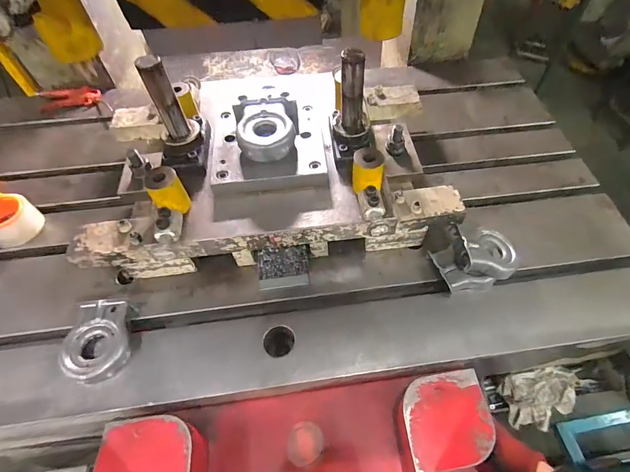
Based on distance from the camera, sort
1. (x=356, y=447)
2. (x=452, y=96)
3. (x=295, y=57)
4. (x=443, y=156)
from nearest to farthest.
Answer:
(x=356, y=447), (x=443, y=156), (x=452, y=96), (x=295, y=57)

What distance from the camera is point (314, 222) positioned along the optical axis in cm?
60.8

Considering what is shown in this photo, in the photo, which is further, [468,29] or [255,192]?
[468,29]

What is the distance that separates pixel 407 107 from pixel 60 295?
0.824 m

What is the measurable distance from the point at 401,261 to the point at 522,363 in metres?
0.364

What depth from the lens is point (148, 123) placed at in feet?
2.657

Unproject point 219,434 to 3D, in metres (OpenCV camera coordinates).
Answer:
(-0.142, 0.300, 0.563)

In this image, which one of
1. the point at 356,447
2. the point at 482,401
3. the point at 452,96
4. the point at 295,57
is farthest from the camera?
the point at 295,57

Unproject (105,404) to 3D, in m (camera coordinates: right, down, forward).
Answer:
(-0.312, 0.253, 0.574)

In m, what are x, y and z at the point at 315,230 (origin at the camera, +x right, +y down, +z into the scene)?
(0.003, -0.009, 0.606)

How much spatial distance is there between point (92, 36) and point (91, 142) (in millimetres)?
593

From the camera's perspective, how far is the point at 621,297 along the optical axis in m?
0.597

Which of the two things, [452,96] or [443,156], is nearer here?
[443,156]

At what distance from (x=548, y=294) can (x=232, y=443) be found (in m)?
0.580

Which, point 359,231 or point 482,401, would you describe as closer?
point 482,401

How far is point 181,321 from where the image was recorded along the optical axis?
64.0cm

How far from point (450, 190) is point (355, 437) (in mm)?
443

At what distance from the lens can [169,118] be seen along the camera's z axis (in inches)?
25.22

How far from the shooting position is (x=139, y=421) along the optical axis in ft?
1.674

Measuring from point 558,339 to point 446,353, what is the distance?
0.214 meters

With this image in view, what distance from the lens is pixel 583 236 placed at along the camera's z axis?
675mm

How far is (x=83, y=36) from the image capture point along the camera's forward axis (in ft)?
1.305

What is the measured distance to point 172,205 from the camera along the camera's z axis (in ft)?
1.996
